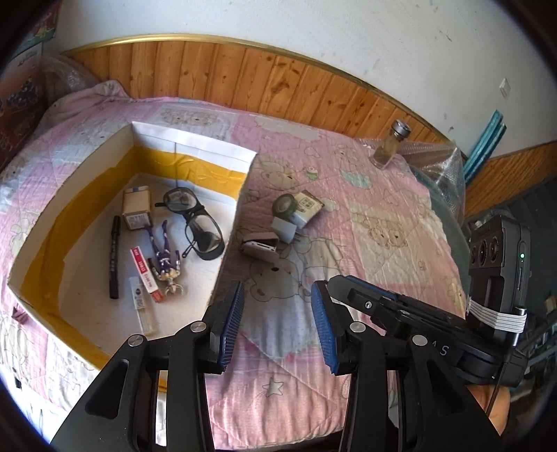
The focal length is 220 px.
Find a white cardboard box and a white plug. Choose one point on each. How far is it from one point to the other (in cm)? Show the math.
White cardboard box: pixel (195, 146), depth ≈ 28.3 cm
White plug: pixel (286, 229), depth ≈ 35.7 cm
Offset across the image ≈ 18.3 cm
Depth offset = 35.7 - 28.3 = 7.4 cm
Total distance = √(offset across the image² + depth offset²) = √(18.3² + 7.4²) = 19.7 cm
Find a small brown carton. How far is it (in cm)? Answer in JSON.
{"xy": [136, 208], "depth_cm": 26.2}
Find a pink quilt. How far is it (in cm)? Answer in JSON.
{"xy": [383, 223], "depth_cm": 48.8}
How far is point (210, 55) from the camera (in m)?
0.447
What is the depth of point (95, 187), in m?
0.229
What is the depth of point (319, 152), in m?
0.584
